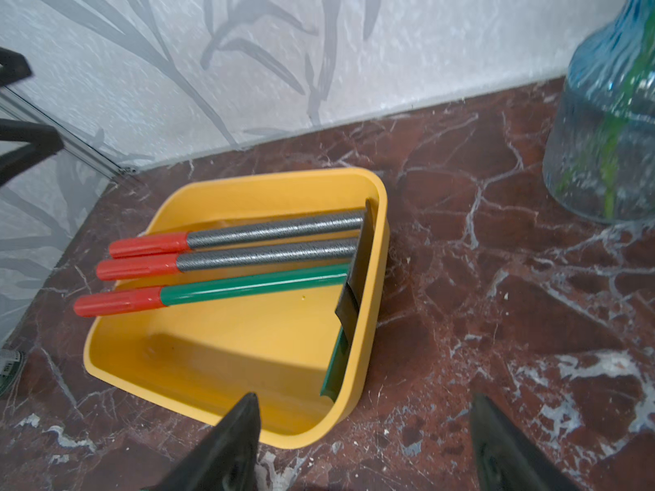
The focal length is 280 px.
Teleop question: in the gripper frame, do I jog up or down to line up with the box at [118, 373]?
down
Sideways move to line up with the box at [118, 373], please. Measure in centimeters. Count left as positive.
27.2
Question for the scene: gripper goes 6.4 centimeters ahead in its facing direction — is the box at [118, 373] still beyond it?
Yep
